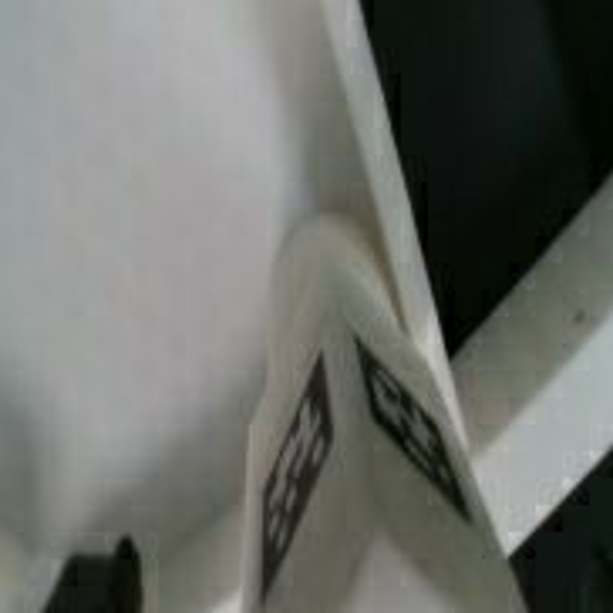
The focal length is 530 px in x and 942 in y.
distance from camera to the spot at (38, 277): 14.2 centimeters.
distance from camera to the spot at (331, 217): 14.2 centimeters.
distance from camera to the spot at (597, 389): 13.3 centimeters.
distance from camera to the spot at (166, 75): 13.4 centimeters.
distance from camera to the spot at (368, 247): 14.6 centimeters.
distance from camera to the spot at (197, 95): 13.5 centimeters.
